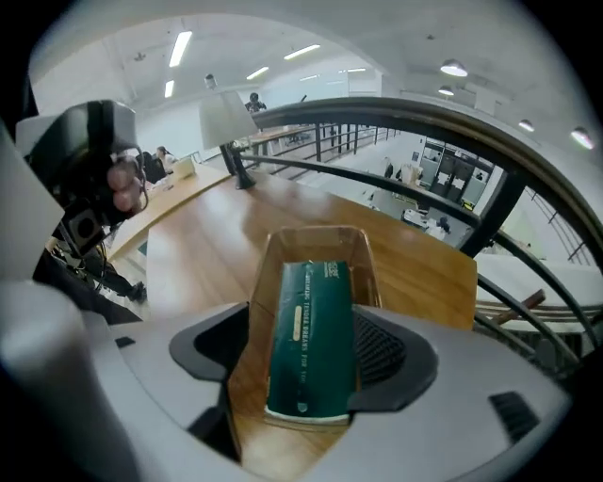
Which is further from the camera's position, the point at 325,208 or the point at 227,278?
the point at 325,208

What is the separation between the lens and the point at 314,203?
423 millimetres

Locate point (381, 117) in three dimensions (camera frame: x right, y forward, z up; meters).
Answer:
(0.202, 0.255, 0.295)

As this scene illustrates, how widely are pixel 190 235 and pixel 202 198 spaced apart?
0.283 metres

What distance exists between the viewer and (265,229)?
0.369 meters

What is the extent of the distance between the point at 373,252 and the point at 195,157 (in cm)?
547.7

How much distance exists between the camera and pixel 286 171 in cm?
190.2

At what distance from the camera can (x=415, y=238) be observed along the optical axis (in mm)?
283

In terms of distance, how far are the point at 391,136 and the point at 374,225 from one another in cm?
641.5

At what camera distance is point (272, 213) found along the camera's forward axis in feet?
1.363

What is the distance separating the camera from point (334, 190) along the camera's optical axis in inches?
88.40

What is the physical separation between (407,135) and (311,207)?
7.794 meters

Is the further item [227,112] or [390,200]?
[390,200]

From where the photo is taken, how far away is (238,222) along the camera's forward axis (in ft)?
1.336

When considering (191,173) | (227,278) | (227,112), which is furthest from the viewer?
(191,173)

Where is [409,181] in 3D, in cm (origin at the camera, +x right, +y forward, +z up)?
(543.2, 564.5, 277.3)

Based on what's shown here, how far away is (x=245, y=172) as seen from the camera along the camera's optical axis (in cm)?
55.7
